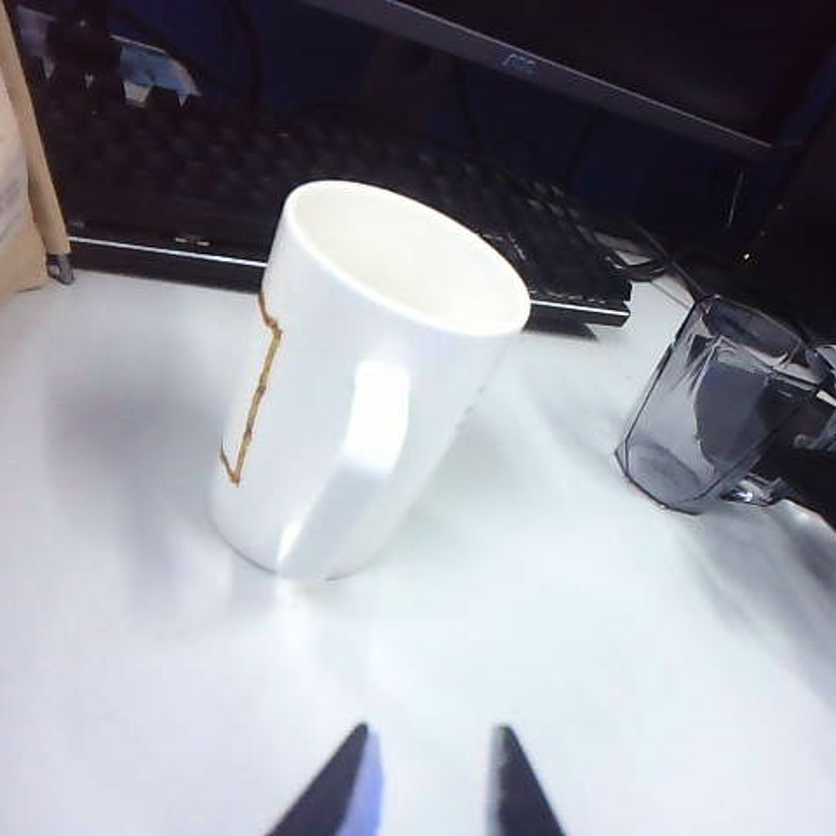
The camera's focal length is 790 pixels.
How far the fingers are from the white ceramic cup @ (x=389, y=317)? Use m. 0.144 meters
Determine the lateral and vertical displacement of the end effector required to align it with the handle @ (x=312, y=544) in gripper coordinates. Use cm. left: 5.3 centimeters, down: 7.2 centimeters
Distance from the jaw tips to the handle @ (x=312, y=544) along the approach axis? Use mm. 129 millimeters
